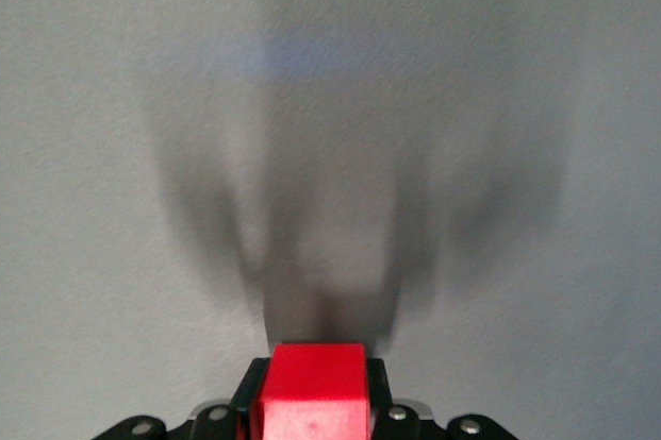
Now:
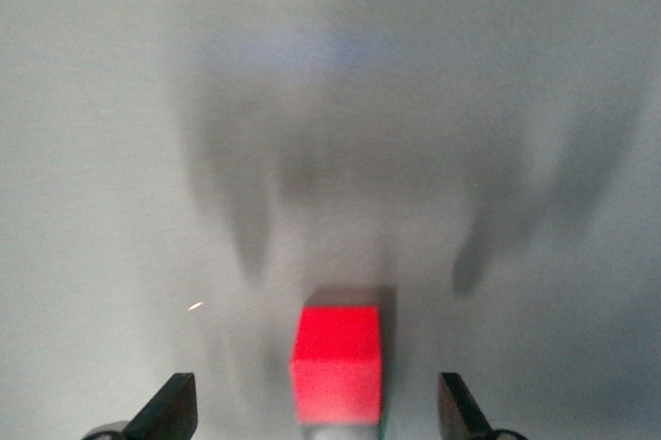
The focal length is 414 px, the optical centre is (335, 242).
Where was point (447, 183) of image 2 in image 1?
[392, 349]
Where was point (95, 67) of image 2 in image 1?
[61, 266]
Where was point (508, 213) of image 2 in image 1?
[447, 370]
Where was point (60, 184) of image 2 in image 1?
[17, 365]
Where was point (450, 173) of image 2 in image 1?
[395, 342]
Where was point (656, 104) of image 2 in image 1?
[559, 283]
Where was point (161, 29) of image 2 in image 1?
[126, 235]
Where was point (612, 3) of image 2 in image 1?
[515, 213]
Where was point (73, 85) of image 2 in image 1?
[38, 281]
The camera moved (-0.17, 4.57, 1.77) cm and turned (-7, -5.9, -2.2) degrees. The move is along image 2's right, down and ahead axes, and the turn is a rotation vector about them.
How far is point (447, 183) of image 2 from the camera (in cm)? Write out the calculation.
In image 1: (392, 349)
Lens distortion: small
With the camera's turn undone = (392, 349) rotated by (7, 5.9, 2.2) degrees = (431, 301)
Parallax in y = 301 - 183 = 118 px
Pixels from centre = 301 - 242 = 59 px
Depth = (focal length * move down - pixels from centre * move ahead) / parallax = (414 * 4.57 - 59 * 1.77) / 118 = (1891.98 - 104.43) / 118 = 1787.55 / 118 = 15.1 cm
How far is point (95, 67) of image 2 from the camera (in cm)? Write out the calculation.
In image 1: (61, 266)
Lens distortion: small
With the camera's turn undone = (61, 266) rotated by (7, 5.9, 2.2) degrees = (118, 206)
Parallax in y = 206 - 67 = 139 px
Pixels from centre = 206 - 242 = -36 px
Depth = (focal length * move down - pixels from centre * move ahead) / parallax = (414 * 4.57 - (-36) * 1.77) / 139 = (1891.98 - (-63.72)) / 139 = 1955.7 / 139 = 14.1 cm
